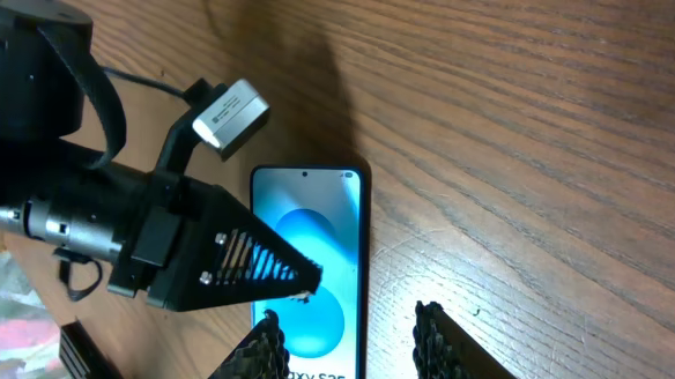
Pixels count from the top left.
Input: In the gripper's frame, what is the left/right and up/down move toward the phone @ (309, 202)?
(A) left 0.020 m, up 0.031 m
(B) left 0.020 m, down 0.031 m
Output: (B)
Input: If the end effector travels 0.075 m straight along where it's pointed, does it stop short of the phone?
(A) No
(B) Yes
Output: (B)
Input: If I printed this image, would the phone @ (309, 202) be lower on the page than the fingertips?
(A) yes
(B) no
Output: (B)
